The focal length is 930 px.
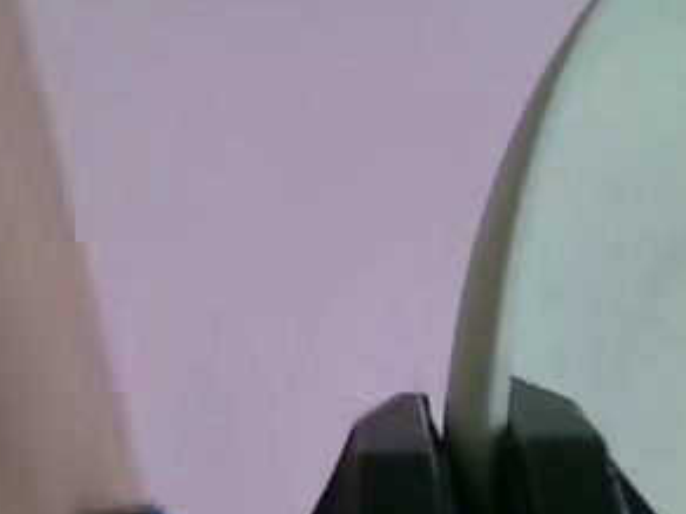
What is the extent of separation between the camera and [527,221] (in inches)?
3.55

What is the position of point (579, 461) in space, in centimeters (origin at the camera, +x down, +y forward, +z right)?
(1.7, 7.4, 1.9)

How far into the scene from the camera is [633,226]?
5.09 inches

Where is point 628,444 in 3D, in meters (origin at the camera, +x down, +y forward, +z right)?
(0.025, 0.120, 0.038)

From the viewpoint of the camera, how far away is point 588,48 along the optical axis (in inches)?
4.39

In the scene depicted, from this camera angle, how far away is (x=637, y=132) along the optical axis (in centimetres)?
13.2

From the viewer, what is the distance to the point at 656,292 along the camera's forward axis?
13.0 centimetres

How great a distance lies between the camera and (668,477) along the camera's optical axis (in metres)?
0.122

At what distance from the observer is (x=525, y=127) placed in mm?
99

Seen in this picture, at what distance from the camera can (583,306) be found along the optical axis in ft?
0.398

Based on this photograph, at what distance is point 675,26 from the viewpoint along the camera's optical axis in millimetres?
136

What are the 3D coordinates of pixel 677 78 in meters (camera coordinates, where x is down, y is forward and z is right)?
(-0.026, 0.138, 0.049)
